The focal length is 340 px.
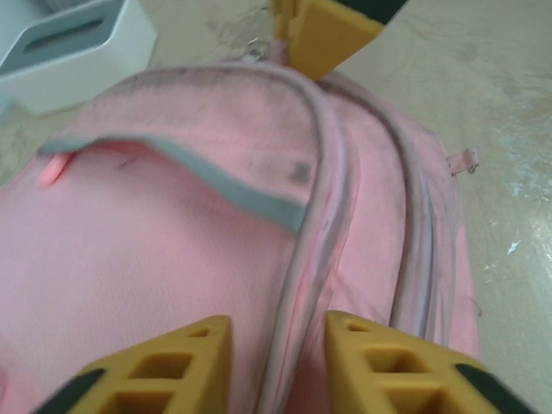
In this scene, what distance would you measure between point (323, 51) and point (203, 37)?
0.34m

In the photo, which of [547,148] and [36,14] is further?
[36,14]

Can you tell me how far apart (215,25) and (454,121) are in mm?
327

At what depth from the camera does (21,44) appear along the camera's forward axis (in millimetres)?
435

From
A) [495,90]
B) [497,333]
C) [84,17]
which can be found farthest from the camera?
[84,17]

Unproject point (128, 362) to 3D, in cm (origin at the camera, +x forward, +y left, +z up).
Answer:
(6.7, 2.9, -3.2)

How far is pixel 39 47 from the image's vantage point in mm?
415

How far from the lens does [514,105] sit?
24.7 cm

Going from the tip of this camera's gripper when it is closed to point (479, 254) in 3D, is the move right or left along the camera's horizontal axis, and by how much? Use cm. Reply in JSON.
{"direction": "right", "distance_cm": 12.5}

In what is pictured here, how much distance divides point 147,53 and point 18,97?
0.558ft

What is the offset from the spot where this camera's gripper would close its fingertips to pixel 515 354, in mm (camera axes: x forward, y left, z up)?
(79, -125, -44)

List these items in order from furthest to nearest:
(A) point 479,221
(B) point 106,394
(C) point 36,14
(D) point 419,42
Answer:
1. (C) point 36,14
2. (D) point 419,42
3. (A) point 479,221
4. (B) point 106,394

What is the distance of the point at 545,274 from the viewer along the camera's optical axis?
18.7 cm

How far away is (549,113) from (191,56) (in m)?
0.36

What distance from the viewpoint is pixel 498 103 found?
25.2cm

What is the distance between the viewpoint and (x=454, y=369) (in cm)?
6.2

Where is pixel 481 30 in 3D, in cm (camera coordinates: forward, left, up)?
(29.5, -18.6, 15.4)

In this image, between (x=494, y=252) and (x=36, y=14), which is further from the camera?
(x=36, y=14)

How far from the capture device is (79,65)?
38.0 centimetres

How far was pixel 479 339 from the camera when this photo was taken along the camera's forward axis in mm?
180

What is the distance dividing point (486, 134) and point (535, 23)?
127mm

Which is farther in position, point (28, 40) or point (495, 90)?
point (28, 40)

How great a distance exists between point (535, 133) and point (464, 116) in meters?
0.05

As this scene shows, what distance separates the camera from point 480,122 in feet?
0.81

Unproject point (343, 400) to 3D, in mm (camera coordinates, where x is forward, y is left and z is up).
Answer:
(69, -15, -40)

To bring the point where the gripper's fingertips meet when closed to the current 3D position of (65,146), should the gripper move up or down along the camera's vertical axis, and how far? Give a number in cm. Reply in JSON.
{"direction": "up", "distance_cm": 6.7}

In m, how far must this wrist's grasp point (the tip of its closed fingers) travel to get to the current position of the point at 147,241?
0.08
